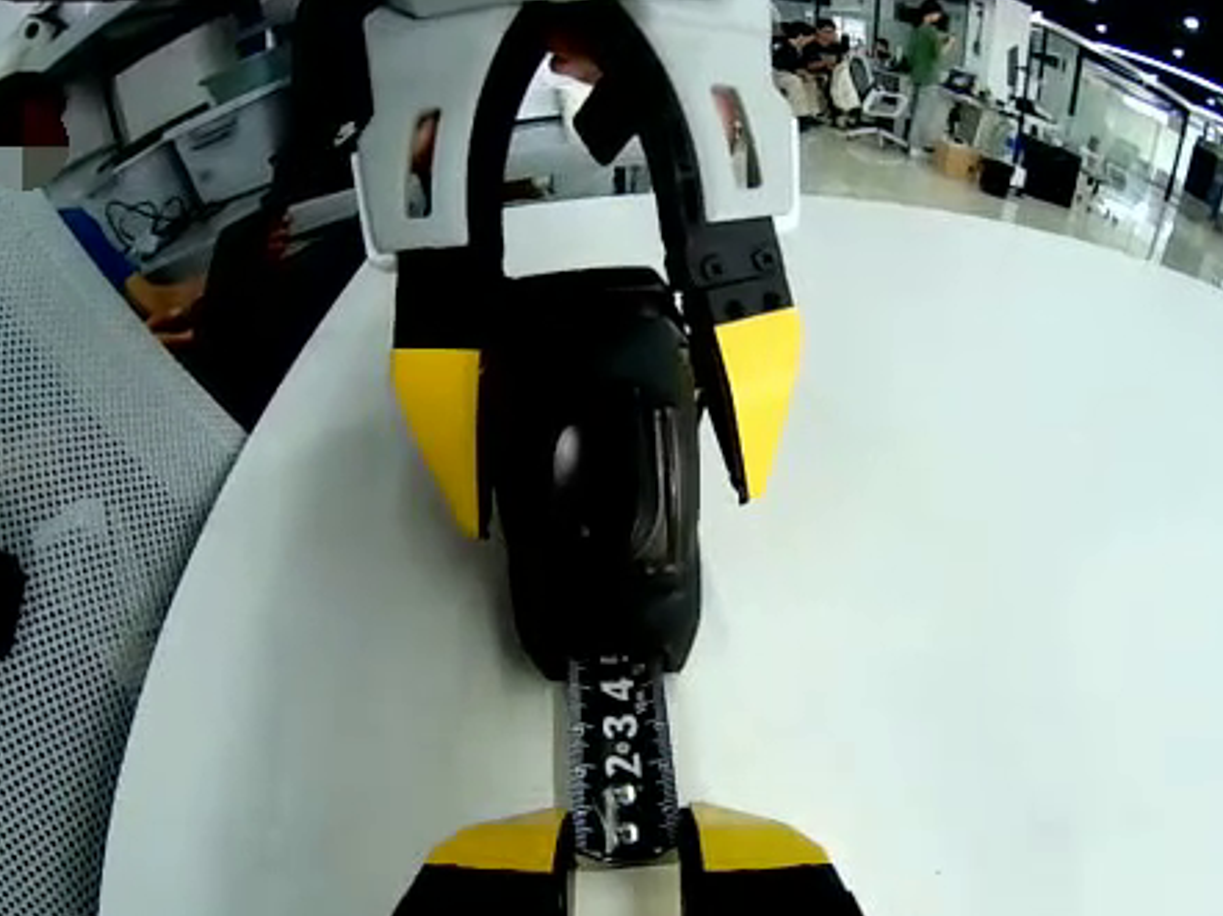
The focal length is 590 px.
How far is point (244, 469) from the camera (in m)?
0.223
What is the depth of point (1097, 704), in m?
0.130
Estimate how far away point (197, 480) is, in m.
0.221
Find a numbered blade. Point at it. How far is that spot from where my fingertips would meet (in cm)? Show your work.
Where the fingertips would meet: pixel (628, 803), depth ≈ 12.5 cm
Numbered blade: pixel (618, 715), depth ≈ 13.1 cm
Ahead = object depth - fingertip depth = 13.1 - 12.5 = 0.6 cm
Right of the fingertips ≈ -0.2 cm
Down from the fingertips ≈ -2.0 cm
Total distance = √(ahead² + right² + down²) = √(0.6² + (-0.2)² + (-2.0)²) = 2.1 cm
